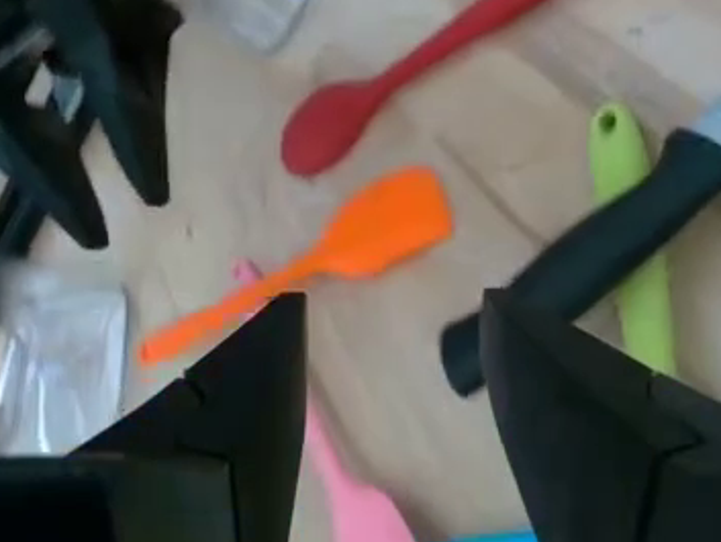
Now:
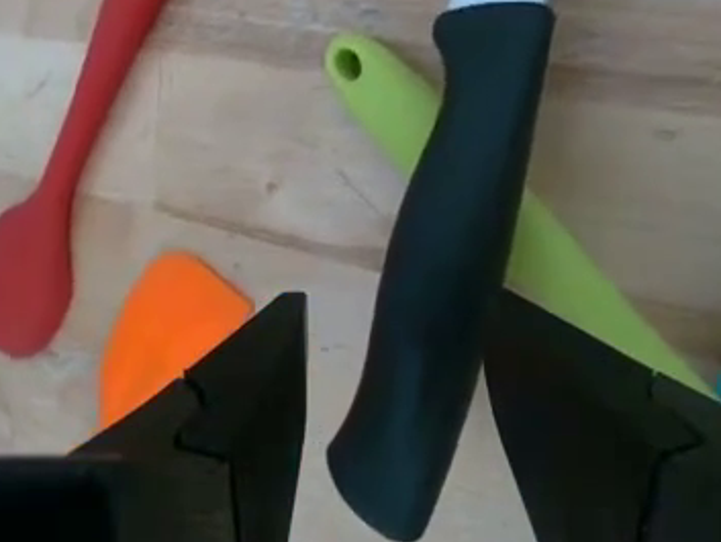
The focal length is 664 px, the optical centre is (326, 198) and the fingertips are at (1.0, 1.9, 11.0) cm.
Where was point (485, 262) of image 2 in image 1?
[601, 284]
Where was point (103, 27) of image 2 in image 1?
[473, 9]
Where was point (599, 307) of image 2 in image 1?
[647, 350]
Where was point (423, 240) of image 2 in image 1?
[572, 244]
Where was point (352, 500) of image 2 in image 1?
[443, 351]
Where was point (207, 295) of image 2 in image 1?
[430, 207]
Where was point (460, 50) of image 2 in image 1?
[672, 156]
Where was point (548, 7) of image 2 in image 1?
out of view
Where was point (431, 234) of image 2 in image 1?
[579, 243]
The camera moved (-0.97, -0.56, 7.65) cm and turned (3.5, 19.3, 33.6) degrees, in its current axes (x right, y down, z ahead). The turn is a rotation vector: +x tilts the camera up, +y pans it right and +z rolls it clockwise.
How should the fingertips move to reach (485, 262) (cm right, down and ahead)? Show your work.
Same point in image 1: (601, 284)
Lens distortion: small
With the camera's turn undone = (601, 284) rotated by (-3.5, -19.3, -33.6) degrees = (387, 222)
Parallax in x = 387 - 485 = -98 px
Pixels from centre = 387 - 326 = 61 px
Depth = (focal length * move right - pixels from centre * move ahead) / parallax = (664 * (-0.97) - 61 * 7.65) / (-98) = (-644.08 - 466.65) / (-98) = -1110.73 / (-98) = 11.3 cm
Right of the camera = (x - centre x) * depth / focal length = (485 - 326) * 11.3 / 664 = 2.7 cm
Down from the camera = (y - centre y) * depth / focal length = (262 - 198) * 11.3 / 664 = 1.1 cm
From the fingertips = (right, down, depth) - fingertips = (2.7, 1.1, 11.3) - (1.0, 1.9, 11.0) = (1.7, -0.8, 0.3) cm
Between the fingers? maybe
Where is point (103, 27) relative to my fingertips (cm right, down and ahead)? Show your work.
Same point in image 1: (473, 9)
Lens distortion: small, but the shift is too small to rely on once the turn is undone
Depth: about 18.6 cm
Right of the camera = (x - centre x) * depth / focal length = (103 - 326) * 18.6 / 664 = -6.2 cm
Down from the camera = (y - centre y) * depth / focal length = (27 - 198) * 18.6 / 664 = -4.8 cm
From the fingertips = (right, down, depth) - fingertips = (-6.2, -4.8, 18.6) - (1.0, 1.9, 11.0) = (-7.2, -6.7, 7.6) cm
Between the fingers? no
